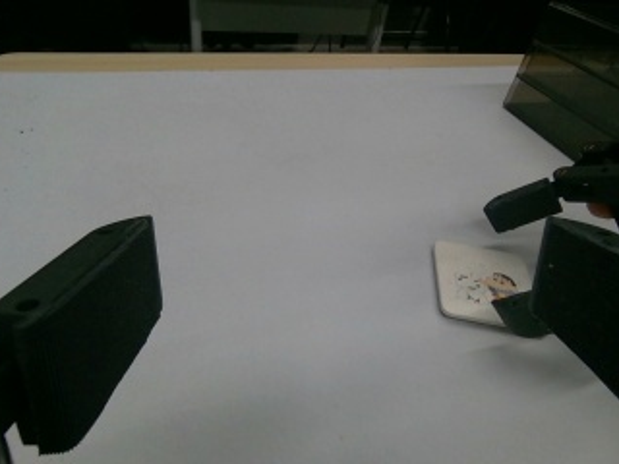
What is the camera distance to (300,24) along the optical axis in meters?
1.511

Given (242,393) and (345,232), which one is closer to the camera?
(242,393)

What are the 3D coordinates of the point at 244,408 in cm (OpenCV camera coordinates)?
(-2.7, 7.3, 17.3)

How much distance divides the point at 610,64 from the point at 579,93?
0.031 metres

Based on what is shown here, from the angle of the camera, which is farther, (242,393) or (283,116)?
(283,116)

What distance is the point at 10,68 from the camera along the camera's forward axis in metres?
0.395

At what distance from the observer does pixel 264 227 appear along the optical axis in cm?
25.4

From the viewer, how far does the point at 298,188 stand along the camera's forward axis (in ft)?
0.940

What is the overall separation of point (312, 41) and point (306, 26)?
41.2 cm

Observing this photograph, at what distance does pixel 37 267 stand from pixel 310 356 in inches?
5.60

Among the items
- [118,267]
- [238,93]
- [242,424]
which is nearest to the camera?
[118,267]

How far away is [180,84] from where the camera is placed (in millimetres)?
376

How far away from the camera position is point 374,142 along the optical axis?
0.348 m

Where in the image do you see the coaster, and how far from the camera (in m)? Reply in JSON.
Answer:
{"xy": [476, 283], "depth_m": 0.235}

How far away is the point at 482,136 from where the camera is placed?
38.3 cm

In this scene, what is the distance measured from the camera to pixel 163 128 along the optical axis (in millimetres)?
318

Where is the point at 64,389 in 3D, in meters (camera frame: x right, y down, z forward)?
(-0.037, 0.024, 0.064)

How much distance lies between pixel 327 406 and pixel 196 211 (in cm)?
14.0
